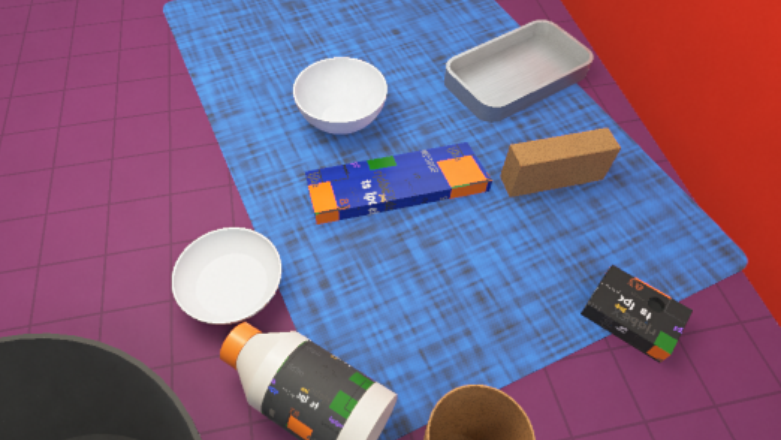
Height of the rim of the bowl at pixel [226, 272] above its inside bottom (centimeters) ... 1.8
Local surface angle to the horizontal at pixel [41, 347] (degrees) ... 83
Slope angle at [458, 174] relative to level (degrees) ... 14
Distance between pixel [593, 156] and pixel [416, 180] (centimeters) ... 14.8
